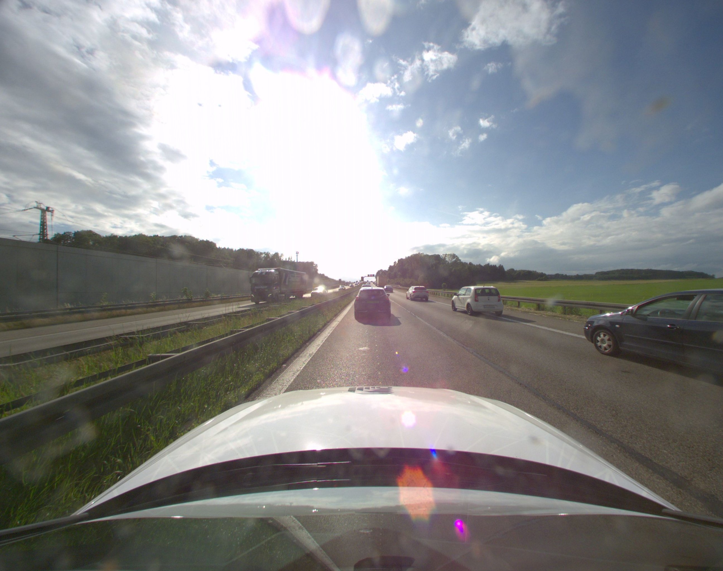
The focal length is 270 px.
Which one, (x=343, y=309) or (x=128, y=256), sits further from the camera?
(x=128, y=256)

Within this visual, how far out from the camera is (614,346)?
18.3ft

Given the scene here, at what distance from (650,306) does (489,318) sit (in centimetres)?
715

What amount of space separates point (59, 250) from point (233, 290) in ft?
93.3

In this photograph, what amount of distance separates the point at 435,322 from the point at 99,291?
102 feet

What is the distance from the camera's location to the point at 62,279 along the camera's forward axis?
22.2 m

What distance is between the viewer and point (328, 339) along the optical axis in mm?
7845

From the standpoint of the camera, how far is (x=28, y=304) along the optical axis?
19.9 metres

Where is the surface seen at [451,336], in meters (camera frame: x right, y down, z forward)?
(2.49, 1.54, 7.95)

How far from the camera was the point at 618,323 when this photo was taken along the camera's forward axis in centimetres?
549

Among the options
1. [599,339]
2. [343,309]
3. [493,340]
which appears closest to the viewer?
[599,339]

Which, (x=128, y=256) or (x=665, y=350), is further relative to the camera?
(x=128, y=256)

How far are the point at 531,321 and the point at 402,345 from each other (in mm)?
7052

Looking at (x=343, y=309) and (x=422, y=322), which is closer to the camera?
(x=422, y=322)

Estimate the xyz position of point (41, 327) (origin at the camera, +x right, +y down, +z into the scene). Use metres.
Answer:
(-18.33, 2.41, 15.26)

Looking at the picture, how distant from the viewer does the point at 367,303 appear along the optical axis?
1247 centimetres

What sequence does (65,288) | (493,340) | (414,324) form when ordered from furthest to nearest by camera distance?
(65,288)
(414,324)
(493,340)

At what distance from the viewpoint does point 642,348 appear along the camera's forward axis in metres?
5.02

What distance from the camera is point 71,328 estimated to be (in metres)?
13.8

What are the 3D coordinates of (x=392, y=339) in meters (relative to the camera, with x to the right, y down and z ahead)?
(0.75, 1.56, 7.73)

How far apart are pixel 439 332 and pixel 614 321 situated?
13.8ft

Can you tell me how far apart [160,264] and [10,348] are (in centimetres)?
2787

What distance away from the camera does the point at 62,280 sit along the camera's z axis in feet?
72.9
